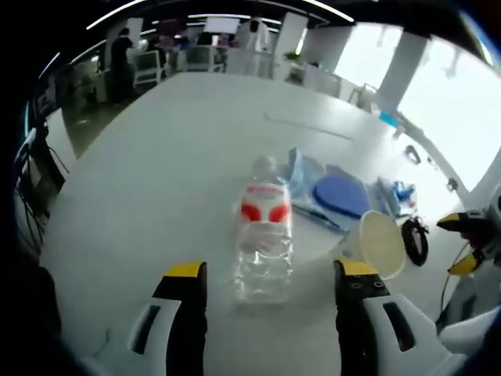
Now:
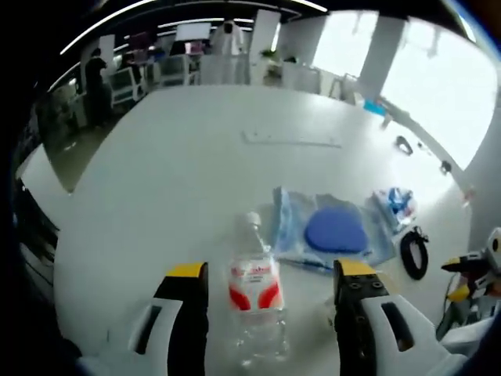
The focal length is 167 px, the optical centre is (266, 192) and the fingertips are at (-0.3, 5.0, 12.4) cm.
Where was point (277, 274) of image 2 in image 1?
[289, 203]
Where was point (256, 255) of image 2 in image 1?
[271, 181]
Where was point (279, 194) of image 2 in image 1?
[294, 153]
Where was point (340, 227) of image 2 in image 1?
[345, 192]
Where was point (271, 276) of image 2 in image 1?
[283, 199]
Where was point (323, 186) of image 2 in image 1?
[333, 162]
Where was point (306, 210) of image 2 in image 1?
[316, 173]
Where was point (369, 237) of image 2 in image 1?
[373, 209]
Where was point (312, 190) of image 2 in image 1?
[324, 162]
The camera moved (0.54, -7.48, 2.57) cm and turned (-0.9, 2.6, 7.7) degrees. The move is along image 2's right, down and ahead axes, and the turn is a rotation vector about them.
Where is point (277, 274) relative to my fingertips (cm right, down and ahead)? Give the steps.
Match in image 1: (289, 203)
Lens distortion: too large to triangulate
Estimated depth ≈ 14.4 cm
Right of the camera ≈ 1.0 cm
Down from the camera ≈ 7.7 cm
From the fingertips = (right, down, depth) - fingertips = (1.0, 7.7, 14.4) - (-0.3, 5.0, 12.4) = (1.3, 2.7, 2.0) cm
Would closing now pinch that exact spot? no
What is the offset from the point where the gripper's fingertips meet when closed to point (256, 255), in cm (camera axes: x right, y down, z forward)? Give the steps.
Match in image 1: (271, 181)
Lens distortion: small
With the camera's turn undone = (271, 181) rotated by (0.9, -2.6, -7.7) degrees = (262, 178)
Disparity in y = 178 - 255 = -77 px
Pixels from centre = 178 - 192 = -14 px
Depth = (focal length × move down - pixels from centre × move ahead) / disparity = (167 × (-7.48) - (-14) × 2.57) / (-77) = (-1249.16 - (-35.98)) / (-77) = -1213.18 / (-77) = 15.8 cm
Right of the camera ≈ -1.0 cm
Down from the camera ≈ 6.2 cm
From the fingertips = (right, down, depth) - fingertips = (-1.0, 6.2, 15.8) - (-0.3, 5.0, 12.4) = (-0.7, 1.2, 3.4) cm
Would closing now pinch that exact spot? no
